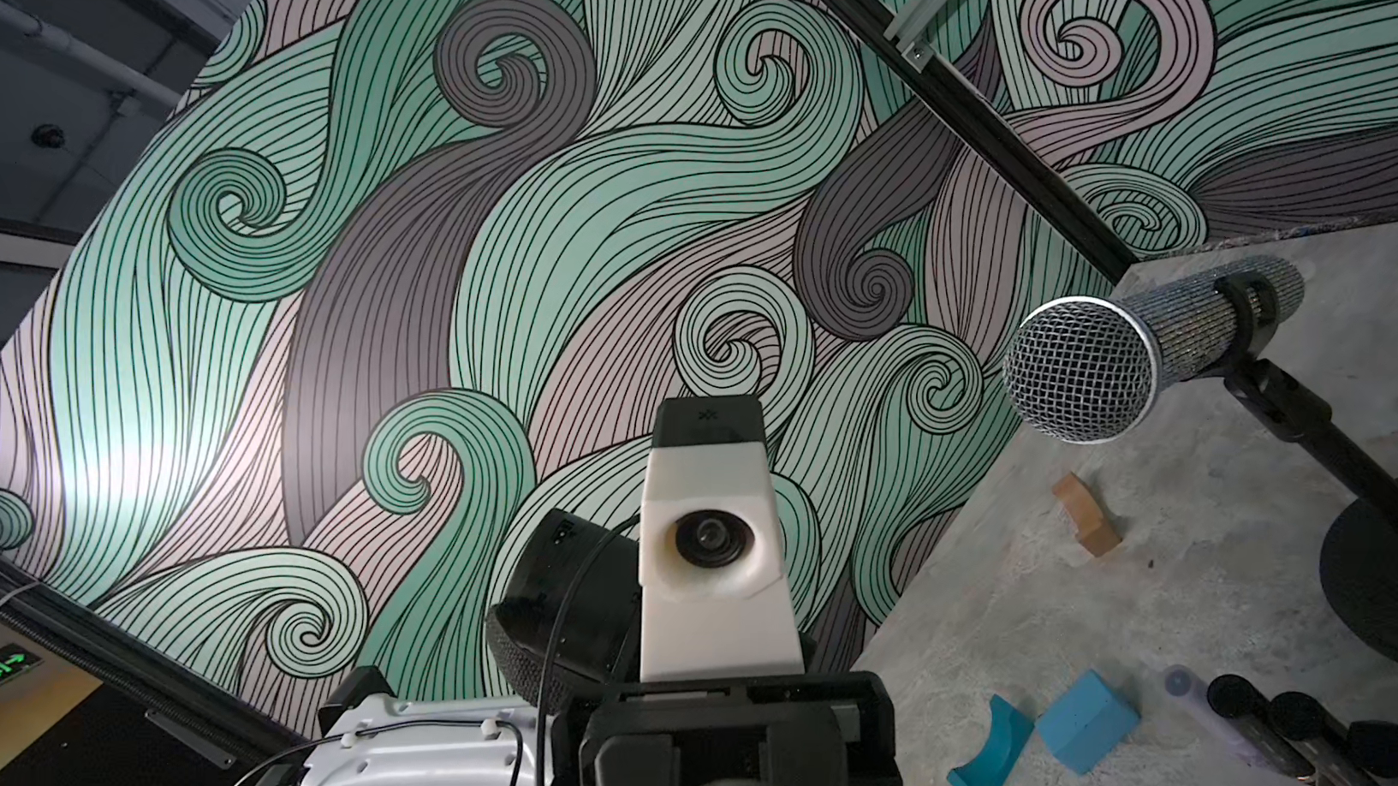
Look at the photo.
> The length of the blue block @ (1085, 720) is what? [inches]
2.2 inches
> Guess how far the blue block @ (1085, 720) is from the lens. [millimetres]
380 millimetres
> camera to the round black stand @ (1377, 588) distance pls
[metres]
0.306 metres
